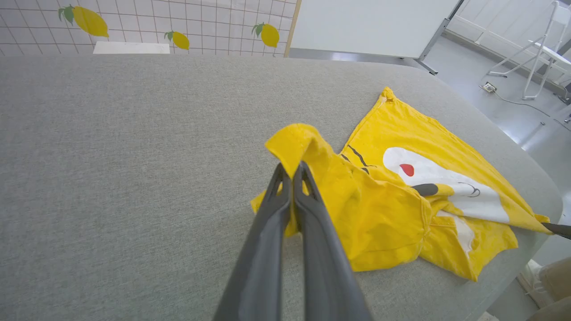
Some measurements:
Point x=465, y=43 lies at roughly 100.6 inches from the camera.
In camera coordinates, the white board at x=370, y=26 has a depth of 48.5 inches.
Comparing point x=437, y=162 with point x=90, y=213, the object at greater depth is point x=437, y=162.
